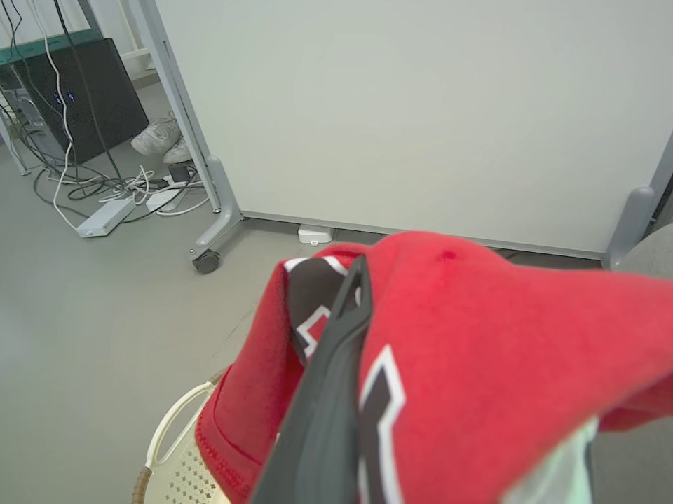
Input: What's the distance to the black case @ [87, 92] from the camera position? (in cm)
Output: approximately 164.8 cm
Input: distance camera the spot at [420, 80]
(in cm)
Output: approximately 59.4 cm
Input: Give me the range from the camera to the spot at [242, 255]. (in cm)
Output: approximately 96.4 cm
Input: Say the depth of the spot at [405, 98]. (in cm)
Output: approximately 62.6 cm
